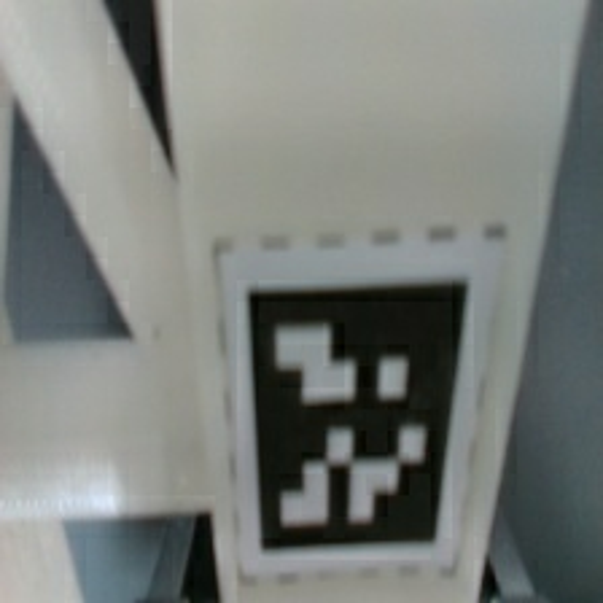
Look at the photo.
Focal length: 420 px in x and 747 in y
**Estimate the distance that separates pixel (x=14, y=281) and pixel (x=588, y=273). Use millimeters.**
177 millimetres

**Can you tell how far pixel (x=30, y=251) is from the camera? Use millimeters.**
123 millimetres

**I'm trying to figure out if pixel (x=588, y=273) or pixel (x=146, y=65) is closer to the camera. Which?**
Pixel (x=146, y=65)

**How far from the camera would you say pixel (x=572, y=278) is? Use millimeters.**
139 millimetres

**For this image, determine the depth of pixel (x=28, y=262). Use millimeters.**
123 millimetres

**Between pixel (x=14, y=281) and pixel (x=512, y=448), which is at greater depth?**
Pixel (x=512, y=448)

